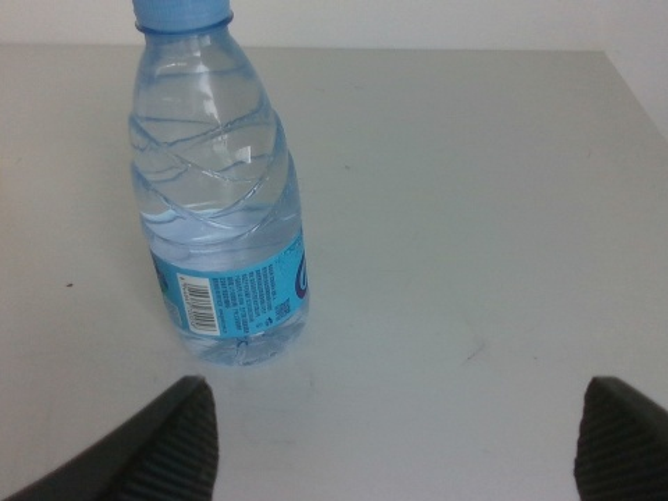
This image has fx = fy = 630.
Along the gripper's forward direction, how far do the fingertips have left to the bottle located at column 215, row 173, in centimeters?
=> 12.1 centimeters
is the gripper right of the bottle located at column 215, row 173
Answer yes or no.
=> yes
